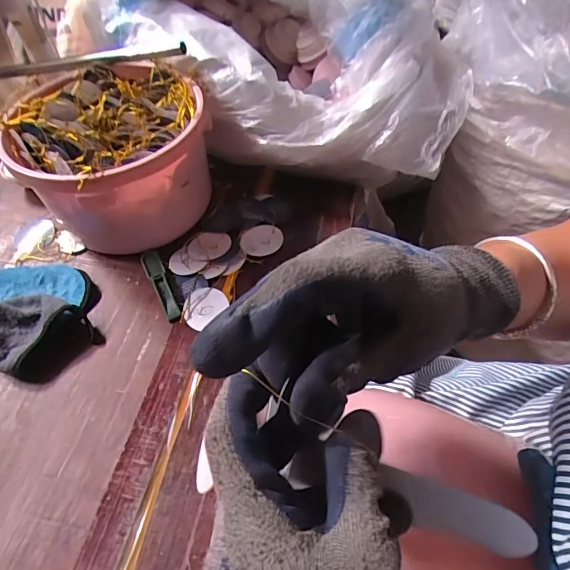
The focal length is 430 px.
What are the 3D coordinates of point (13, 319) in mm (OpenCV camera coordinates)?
(-282, 36, 450)

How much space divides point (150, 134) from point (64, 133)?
0.089 meters

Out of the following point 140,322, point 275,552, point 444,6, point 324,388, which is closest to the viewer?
point 275,552

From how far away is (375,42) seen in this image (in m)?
0.549

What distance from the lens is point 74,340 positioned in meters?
0.457

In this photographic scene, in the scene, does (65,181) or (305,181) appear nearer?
(65,181)

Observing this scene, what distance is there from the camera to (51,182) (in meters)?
0.420

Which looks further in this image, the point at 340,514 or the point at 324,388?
the point at 324,388

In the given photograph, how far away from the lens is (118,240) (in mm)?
501

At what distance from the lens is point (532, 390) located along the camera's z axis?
0.438 metres

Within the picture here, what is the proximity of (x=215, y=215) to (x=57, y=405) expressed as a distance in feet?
0.930

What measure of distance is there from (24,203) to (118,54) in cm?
23.2

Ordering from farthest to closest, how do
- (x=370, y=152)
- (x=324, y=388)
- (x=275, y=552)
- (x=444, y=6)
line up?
(x=444, y=6), (x=370, y=152), (x=324, y=388), (x=275, y=552)

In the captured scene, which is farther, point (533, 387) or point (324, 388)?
point (533, 387)

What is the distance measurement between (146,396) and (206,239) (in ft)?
0.676

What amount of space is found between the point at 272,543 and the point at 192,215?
423mm

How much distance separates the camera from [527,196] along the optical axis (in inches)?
22.83

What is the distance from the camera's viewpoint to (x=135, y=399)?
0.425 m

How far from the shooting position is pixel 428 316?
20.5cm

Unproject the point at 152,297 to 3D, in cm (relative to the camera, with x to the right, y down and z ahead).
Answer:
(-15.2, 1.4, 49.5)

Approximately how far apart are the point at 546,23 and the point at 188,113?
1.390 feet

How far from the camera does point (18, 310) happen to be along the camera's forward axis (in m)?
0.454

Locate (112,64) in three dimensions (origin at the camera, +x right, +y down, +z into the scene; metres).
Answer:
(-0.218, -0.278, 0.546)
